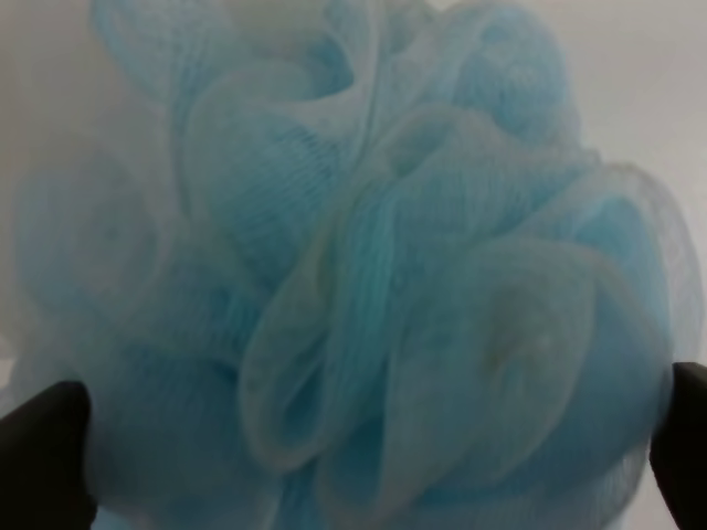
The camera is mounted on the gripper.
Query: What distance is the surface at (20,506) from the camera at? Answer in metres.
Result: approx. 0.095 metres
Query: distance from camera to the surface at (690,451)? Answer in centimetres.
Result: approx. 10.8 centimetres
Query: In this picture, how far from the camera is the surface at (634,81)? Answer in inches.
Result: approx. 7.0 inches
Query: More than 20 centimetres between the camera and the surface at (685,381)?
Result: no
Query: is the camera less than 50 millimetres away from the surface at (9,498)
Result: no
